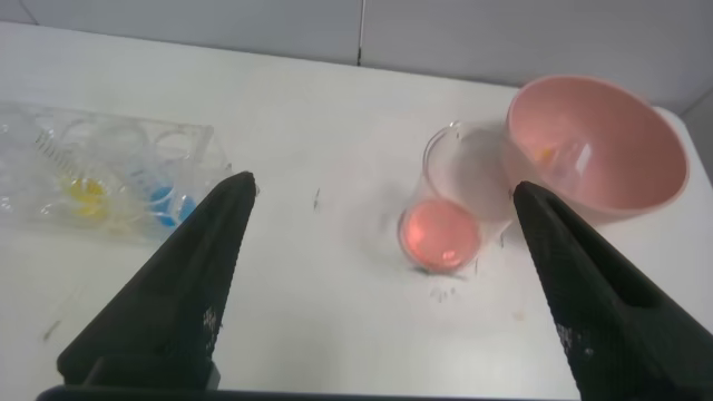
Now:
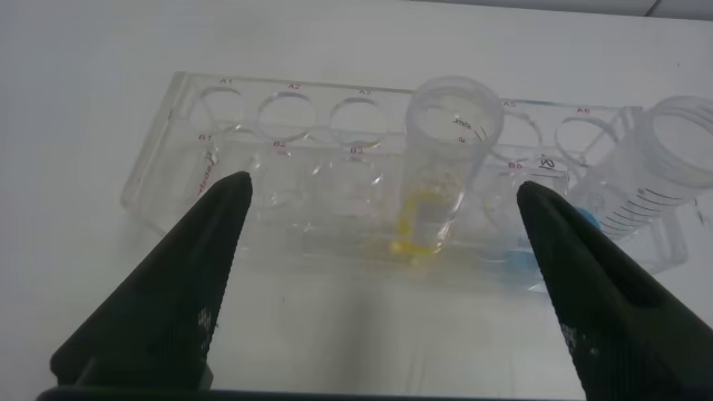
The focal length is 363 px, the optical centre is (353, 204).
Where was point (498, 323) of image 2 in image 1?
[135, 269]
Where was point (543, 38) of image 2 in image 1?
[262, 77]
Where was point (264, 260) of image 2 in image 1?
out of view
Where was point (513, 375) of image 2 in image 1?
hidden
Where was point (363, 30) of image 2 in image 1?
[131, 68]
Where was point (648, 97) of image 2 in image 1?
[317, 122]
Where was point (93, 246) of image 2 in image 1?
out of view
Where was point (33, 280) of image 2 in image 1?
out of view
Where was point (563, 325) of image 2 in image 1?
on the gripper
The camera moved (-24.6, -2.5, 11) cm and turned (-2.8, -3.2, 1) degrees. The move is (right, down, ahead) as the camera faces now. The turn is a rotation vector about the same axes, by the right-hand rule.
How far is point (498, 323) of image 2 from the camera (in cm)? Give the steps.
Same point in image 1: (135, 269)
Lens distortion: small
Corrected for the turn = (135, 269) rotated by (2.8, 3.2, -1) degrees = (164, 253)
Shift in x = 164 - 498 = -334 px
Pixels from centre = 164 - 353 = -189 px
Depth = (focal length · move right - pixels from centre · move ahead) / shift = (363 · (-24.6) - (-189) · 11) / (-334) = (-8929.8 - (-2079)) / (-334) = -6850.8 / (-334) = 20.5 cm
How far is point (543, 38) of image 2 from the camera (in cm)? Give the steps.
Same point in image 1: (262, 77)
Lens distortion: small
Corrected for the turn = (262, 77) rotated by (2.8, 3.2, -1) degrees = (279, 60)
Shift in x = 279 - 543 = -264 px
Pixels from centre = 279 - 353 = -74 px
Depth = (focal length · move right - pixels from centre · move ahead) / shift = (363 · (-24.6) - (-74) · 11) / (-264) = (-8929.8 - (-814)) / (-264) = -8115.8 / (-264) = 30.7 cm
